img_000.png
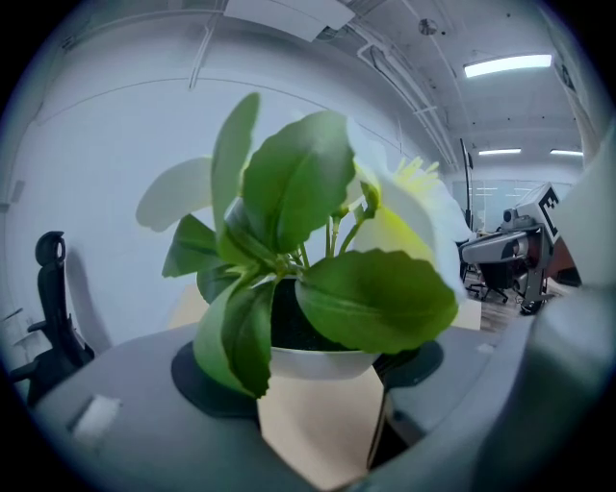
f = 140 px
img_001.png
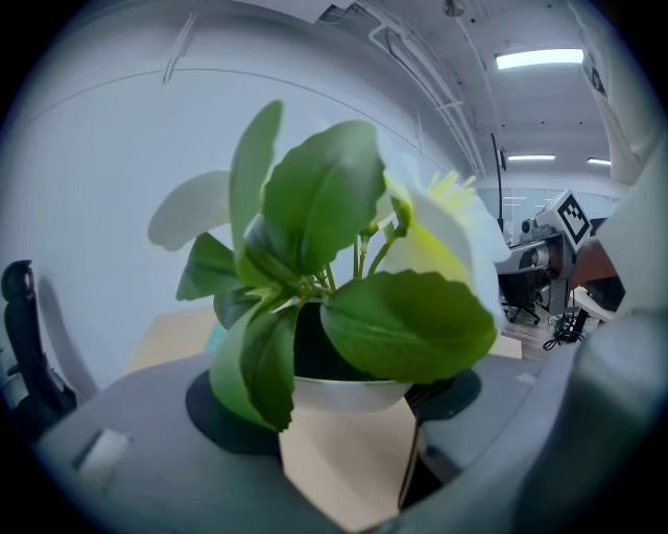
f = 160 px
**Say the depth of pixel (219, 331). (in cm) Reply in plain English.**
From where the picture was taken, pixel (219, 331) is about 37.9 centimeters away.

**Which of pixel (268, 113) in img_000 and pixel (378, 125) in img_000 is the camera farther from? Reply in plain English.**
Ranking pixel (268, 113) in img_000 and pixel (378, 125) in img_000 by depth, the farther comes out as pixel (378, 125) in img_000.

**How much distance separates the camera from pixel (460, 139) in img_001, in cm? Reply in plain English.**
Measured from the camera, pixel (460, 139) in img_001 is 183.1 centimeters away.

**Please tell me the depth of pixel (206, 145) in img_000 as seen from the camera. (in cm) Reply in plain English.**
In camera coordinates, pixel (206, 145) in img_000 has a depth of 63.7 centimeters.

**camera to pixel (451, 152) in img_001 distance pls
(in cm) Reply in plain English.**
From the lens, pixel (451, 152) in img_001 is about 240.1 centimeters away.

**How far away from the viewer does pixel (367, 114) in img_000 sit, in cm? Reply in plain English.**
The camera sees pixel (367, 114) in img_000 at a depth of 131.2 centimeters.

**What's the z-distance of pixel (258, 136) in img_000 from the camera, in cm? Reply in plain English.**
Pixel (258, 136) in img_000 sits 78.8 centimeters from the camera.

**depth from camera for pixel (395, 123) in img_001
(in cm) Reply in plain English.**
Measured from the camera, pixel (395, 123) in img_001 is 131.5 centimeters away.

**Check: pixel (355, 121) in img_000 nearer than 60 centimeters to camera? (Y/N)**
N

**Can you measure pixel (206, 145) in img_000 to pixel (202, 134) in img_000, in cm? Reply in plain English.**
The distance separating pixel (206, 145) in img_000 and pixel (202, 134) in img_000 is roughly 8.3 centimeters.

